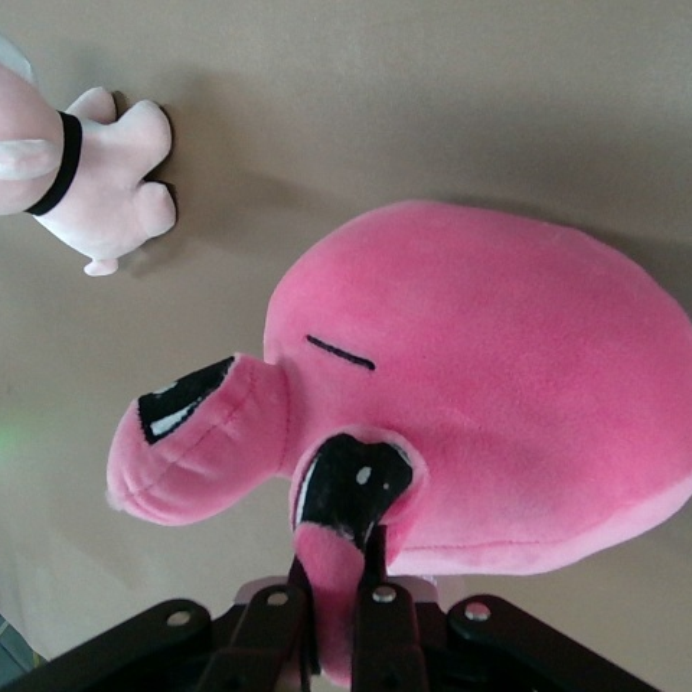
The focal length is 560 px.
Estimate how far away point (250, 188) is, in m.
0.39
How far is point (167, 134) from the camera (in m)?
0.40
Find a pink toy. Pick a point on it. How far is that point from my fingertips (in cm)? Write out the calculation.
Where the fingertips would meet: pixel (344, 551), depth: about 16.4 cm
Pink toy: pixel (479, 382), depth: about 17.3 cm
Forward = object depth - fingertip depth = 17.3 - 16.4 = 0.9 cm
Right of the fingertips: about 4.1 cm
Down from the fingertips: about -4.9 cm
Total distance = sqrt(forward^2 + right^2 + down^2) = sqrt(0.9^2 + 4.1^2 + (-4.9)^2) = 6.5 cm
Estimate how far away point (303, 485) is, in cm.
13.7
